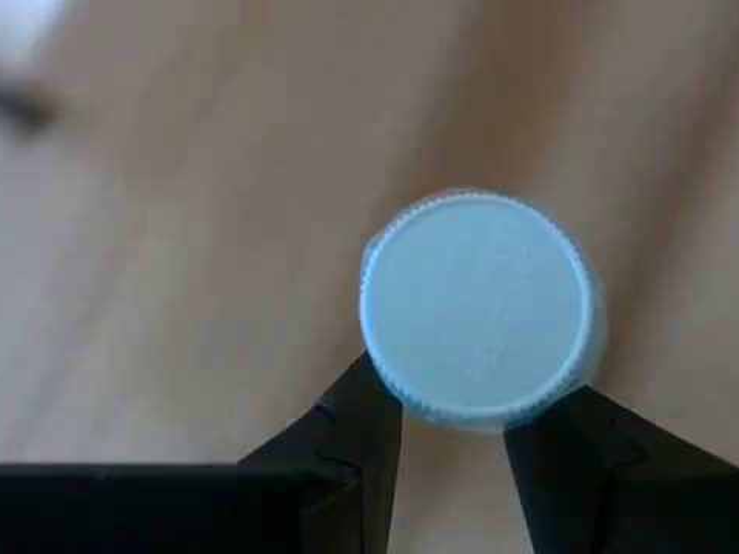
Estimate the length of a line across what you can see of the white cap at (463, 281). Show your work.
Physical size ~ 3.1 cm
Endpoints: (422, 204), (533, 413)
Size in pixels = sqrt((533 - 422)**2 + (413 - 204)**2) = 237 px
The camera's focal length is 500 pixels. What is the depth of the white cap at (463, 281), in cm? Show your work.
Depth = focal length * physical size / size in pixels = 500 * 3.1 / 237 = 6.5 cm
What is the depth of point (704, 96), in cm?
14.4
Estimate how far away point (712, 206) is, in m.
0.141
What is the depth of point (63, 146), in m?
0.172
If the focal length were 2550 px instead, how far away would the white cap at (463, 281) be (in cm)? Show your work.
Depth = focal length * physical size / size in pixels = 2550 * 3.1 / 237 = 33.4 cm
